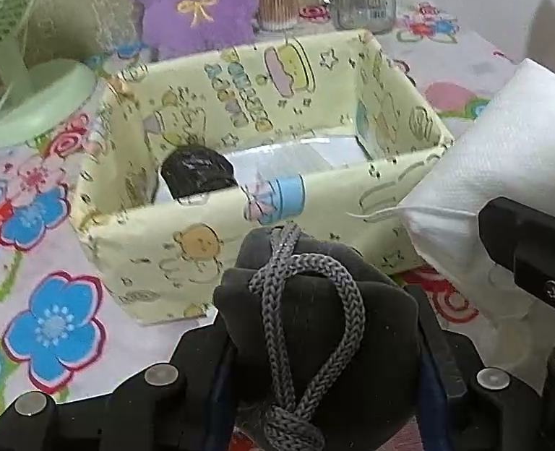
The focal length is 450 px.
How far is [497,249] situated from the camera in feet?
0.363

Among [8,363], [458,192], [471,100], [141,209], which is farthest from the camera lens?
[471,100]

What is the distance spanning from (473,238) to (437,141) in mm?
105

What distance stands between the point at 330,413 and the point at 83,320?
0.780 feet

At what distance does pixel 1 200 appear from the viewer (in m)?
0.373

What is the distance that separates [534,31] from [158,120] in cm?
77.9

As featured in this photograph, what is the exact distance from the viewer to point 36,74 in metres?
0.501

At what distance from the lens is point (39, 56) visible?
0.545 m

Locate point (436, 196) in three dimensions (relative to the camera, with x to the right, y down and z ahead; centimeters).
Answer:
(4.9, -0.8, 12.9)

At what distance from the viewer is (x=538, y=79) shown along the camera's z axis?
0.361ft

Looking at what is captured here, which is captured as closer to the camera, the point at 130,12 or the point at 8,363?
the point at 8,363

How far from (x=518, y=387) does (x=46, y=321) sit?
29.8 cm

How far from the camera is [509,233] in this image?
0.104 m

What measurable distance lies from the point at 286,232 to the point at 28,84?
49.4 cm

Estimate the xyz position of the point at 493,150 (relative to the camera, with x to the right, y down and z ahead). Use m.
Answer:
(0.062, -0.020, 0.115)

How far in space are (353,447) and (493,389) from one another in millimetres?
38

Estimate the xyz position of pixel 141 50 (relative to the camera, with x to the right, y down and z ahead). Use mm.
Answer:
(-190, -231, 551)

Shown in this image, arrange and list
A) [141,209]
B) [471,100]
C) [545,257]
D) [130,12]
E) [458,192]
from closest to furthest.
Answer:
[545,257] → [458,192] → [141,209] → [471,100] → [130,12]

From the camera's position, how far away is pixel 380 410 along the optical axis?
0.302 feet

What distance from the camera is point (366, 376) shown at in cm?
9.1

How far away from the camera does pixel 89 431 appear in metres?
0.072

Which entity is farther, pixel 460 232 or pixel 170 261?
pixel 170 261

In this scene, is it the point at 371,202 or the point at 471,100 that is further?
the point at 471,100
